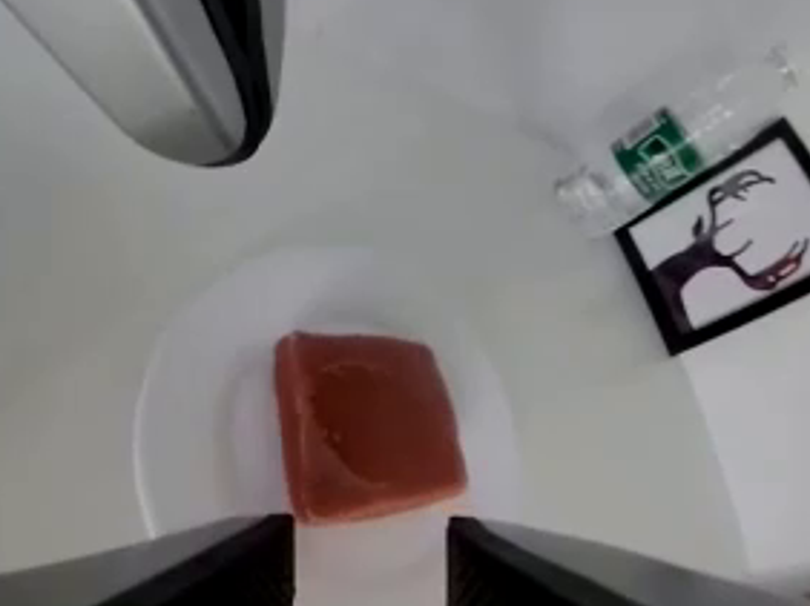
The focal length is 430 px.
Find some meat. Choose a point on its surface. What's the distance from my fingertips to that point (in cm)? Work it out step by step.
Where the fingertips would meet: at (350, 518), depth ≈ 10.7 cm
Meat: at (363, 406), depth ≈ 13.4 cm
Forward = object depth − fingertip depth = 13.4 − 10.7 = 2.7 cm
Right of the fingertips ≈ 0.3 cm
Down from the fingertips ≈ -2.4 cm
Distance = √(forward² + right² + down²) = √(2.7² + 0.3² + (-2.4)²) = 3.6 cm
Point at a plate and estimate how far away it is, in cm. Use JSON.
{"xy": [205, 440], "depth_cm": 12.1}
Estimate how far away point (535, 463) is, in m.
0.202
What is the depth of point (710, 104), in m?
0.261
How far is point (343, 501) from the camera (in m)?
0.115
